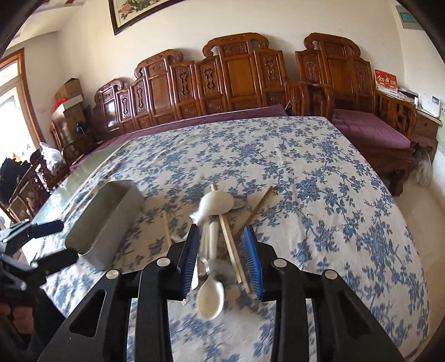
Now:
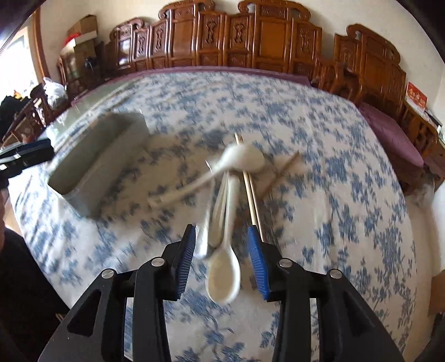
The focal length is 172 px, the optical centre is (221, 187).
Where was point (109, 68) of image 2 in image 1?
[99, 131]
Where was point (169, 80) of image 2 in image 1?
[154, 141]
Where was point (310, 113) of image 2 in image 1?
[281, 144]
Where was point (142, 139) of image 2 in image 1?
[138, 202]
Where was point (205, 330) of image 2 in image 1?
[204, 347]
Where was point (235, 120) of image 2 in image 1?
[213, 171]
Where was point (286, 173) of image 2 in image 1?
[260, 209]
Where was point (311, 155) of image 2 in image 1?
[283, 185]
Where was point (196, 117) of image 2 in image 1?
[180, 175]
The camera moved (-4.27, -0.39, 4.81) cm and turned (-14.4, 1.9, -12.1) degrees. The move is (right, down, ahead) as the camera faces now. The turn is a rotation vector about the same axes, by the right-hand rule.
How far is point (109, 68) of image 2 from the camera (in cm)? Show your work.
Same point in image 1: (99, 131)
Lens distortion: too large to triangulate
Depth: about 126.0 cm
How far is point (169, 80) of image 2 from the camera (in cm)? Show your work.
Same point in image 1: (154, 141)
Lens distortion: too large to triangulate
Depth: about 55.7 cm
